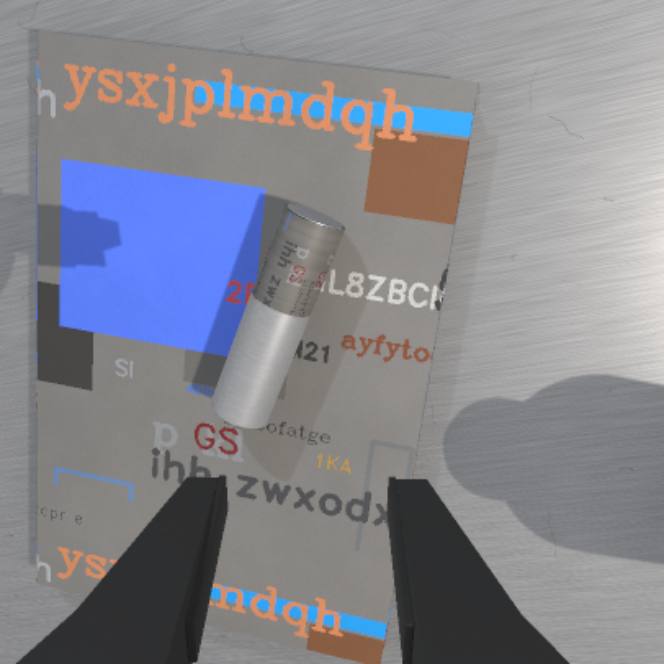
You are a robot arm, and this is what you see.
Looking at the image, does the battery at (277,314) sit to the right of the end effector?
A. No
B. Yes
A. No
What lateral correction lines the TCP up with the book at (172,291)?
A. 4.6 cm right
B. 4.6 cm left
B. 4.6 cm left
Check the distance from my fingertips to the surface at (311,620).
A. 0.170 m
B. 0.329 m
A. 0.170 m
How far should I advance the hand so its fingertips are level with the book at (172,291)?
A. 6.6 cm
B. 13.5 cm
B. 13.5 cm
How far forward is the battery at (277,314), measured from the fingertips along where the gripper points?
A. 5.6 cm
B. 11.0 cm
B. 11.0 cm
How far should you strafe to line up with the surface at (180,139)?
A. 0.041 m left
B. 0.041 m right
A. 0.041 m left
